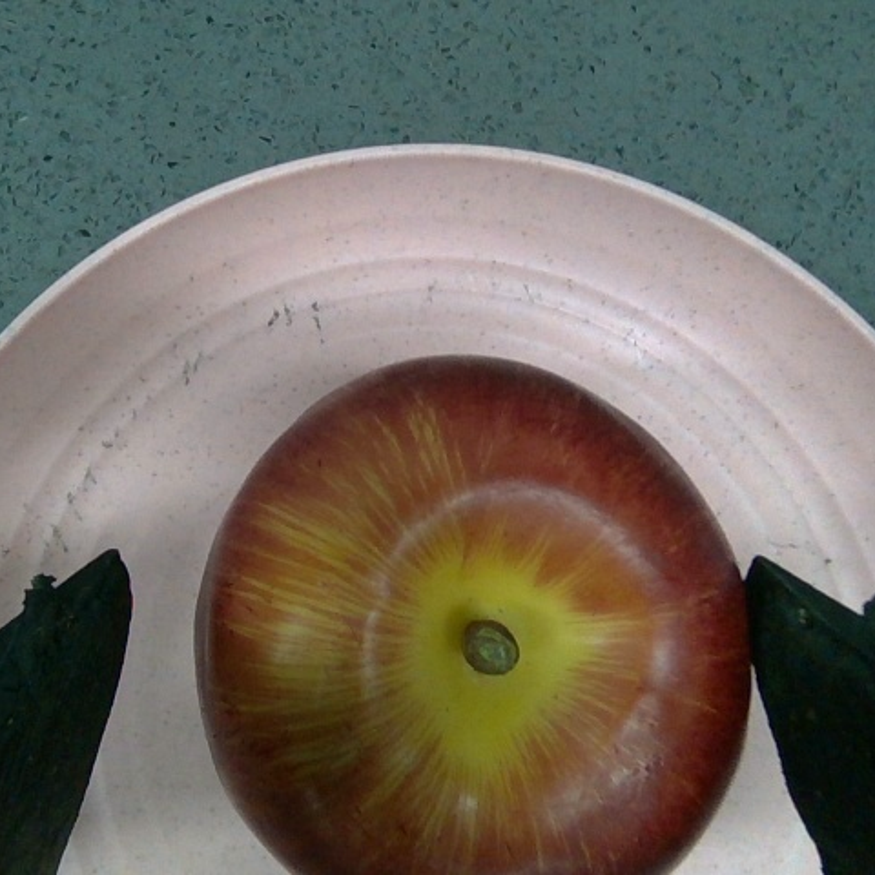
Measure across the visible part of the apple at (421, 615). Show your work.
Real size ≈ 6.9 cm
Edges: (197, 615), (744, 615)
Apparent size = 744 − 197 = 547 px
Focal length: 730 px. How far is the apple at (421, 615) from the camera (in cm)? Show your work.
Distance = focal length × real size / apparent size = 730 × 6.9 / 547 = 9.2 cm
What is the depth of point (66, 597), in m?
0.087
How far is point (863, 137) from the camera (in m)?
0.197
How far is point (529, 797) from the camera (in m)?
0.082
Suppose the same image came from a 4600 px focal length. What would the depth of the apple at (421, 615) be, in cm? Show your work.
Distance = focal length × real size / apparent size = 4600 × 6.9 / 547 = 58.0 cm
